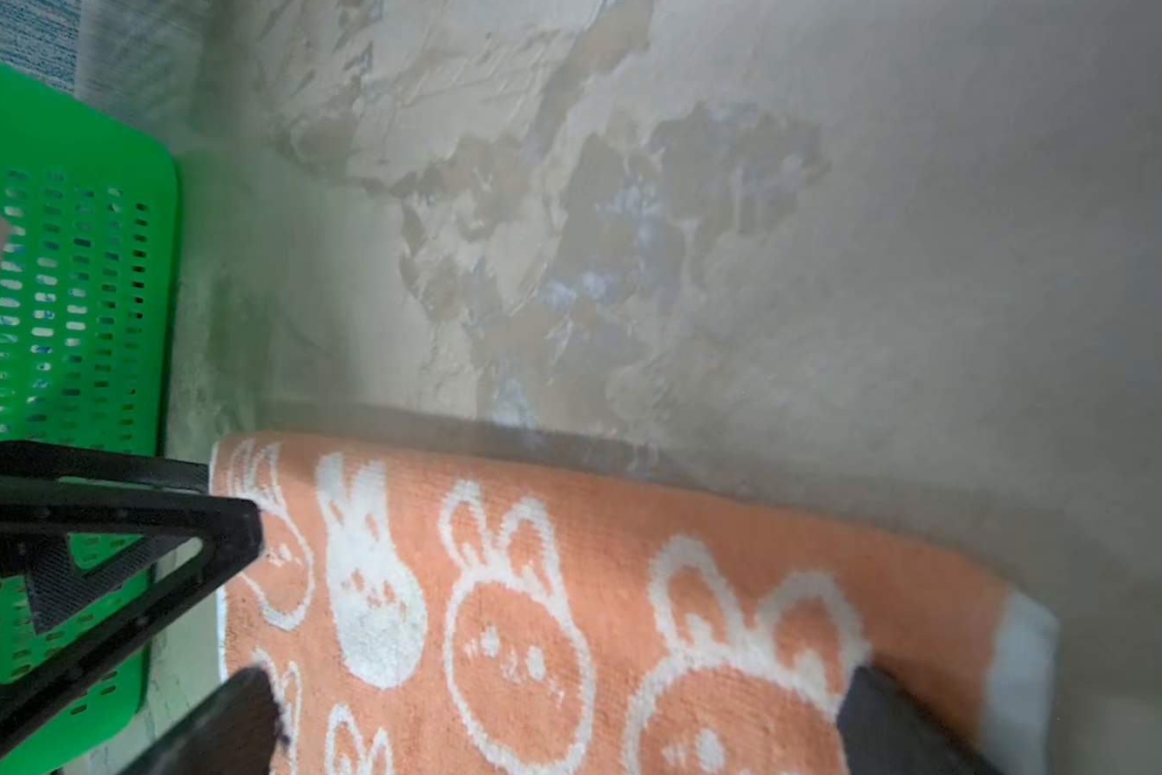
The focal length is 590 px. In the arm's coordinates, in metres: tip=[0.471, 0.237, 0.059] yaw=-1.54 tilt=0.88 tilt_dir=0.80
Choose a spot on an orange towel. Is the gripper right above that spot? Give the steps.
Orange towel: pixel (560, 658)
Going straight down, the gripper lands at: (656, 654)
Gap right in the image ~ -0.027 m
Gap up in the image ~ -0.007 m
Image right, in the arm's axes = (cos(yaw), sin(yaw)) = (cos(-1.54), sin(-1.54)) = (0.031, -1.000)
Image up, in the arm's axes = (-sin(yaw), cos(yaw)) = (1.000, 0.031)
Move = gap right * image right + gap up * image up = -0.027 * (0.031, -1.000) + (-0.007) * (1.000, 0.031) = (-0.008, 0.027) m
Goal = tip + move = (0.471, 0.237) + (-0.008, 0.027) = (0.463, 0.264) m
Distance to move = sqrt((-0.008)**2 + 0.027**2) = 0.028 m
Lined up (within 0.02 m)? 0.028 >= 0.02, so no
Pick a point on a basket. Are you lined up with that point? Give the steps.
Basket: pixel (49, 371)
Going straight down, the gripper lands at: (656, 654)
Gap right in the image ~ -0.284 m
Gap up in the image ~ 0.073 m
Image right, in the arm's axes = (cos(yaw), sin(yaw)) = (cos(-1.54), sin(-1.54)) = (0.031, -1.000)
Image up, in the arm's axes = (-sin(yaw), cos(yaw)) = (1.000, 0.031)
Move = gap right * image right + gap up * image up = -0.284 * (0.031, -1.000) + 0.073 * (1.000, 0.031) = (0.064, 0.286) m
Goal = tip + move = (0.471, 0.237) + (0.064, 0.286) = (0.535, 0.523) m
Distance to move = sqrt(0.064**2 + 0.286**2) = 0.293 m
Lined up (within 0.02 m)? 0.293 >= 0.02, so no
